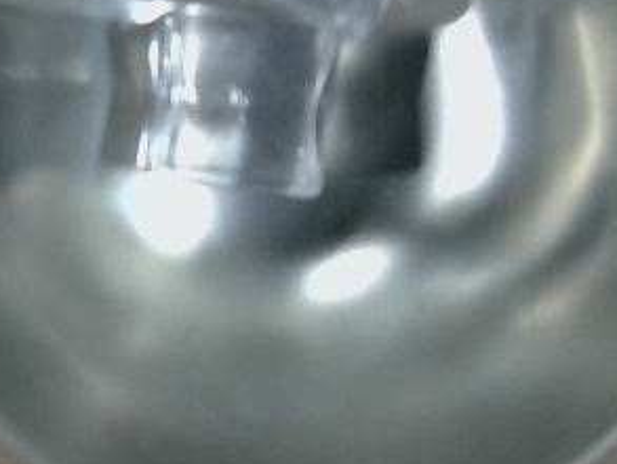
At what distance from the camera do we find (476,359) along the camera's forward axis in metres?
0.12

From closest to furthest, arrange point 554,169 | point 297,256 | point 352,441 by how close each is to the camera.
point 352,441 < point 297,256 < point 554,169

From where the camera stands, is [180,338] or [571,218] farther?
[571,218]

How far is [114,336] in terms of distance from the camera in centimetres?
11.3

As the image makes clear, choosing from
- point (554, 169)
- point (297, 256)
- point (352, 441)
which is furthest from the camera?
point (554, 169)

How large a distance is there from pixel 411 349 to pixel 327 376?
1.2 cm

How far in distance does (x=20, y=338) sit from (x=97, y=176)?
0.95 inches

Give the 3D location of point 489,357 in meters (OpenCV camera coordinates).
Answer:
(0.022, 0.015, 0.122)

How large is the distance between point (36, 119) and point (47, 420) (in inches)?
1.72

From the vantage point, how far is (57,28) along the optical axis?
136 mm

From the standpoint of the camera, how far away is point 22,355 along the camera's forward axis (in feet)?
0.37

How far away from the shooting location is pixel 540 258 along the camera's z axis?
0.13m

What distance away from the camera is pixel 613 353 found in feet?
0.50

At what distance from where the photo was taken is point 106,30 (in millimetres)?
135

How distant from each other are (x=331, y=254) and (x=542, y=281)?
29 millimetres

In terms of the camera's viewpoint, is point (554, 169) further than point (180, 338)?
Yes

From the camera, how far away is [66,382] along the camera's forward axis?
10.8cm

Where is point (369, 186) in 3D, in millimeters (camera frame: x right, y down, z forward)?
(8, -6, 132)

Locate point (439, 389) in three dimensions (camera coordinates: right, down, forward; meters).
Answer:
(0.015, 0.018, 0.115)

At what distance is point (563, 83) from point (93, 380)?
0.08 metres

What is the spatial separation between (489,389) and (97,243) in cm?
5.1

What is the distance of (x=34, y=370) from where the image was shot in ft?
0.36

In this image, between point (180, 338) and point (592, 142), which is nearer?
point (180, 338)
